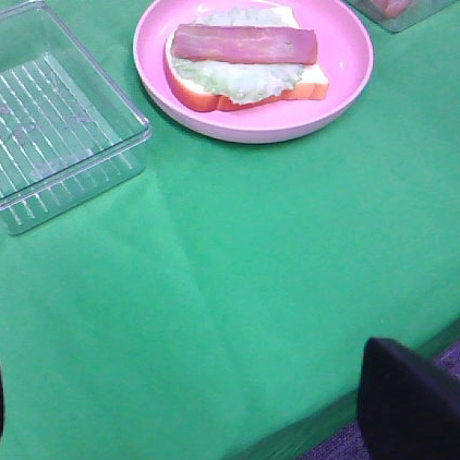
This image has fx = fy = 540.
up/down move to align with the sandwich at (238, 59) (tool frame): Up 5.1 cm
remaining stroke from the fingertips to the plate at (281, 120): 36.9 cm
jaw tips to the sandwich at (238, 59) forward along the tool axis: 39.1 cm
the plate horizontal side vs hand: Right
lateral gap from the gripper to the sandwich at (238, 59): Right 5.7 cm
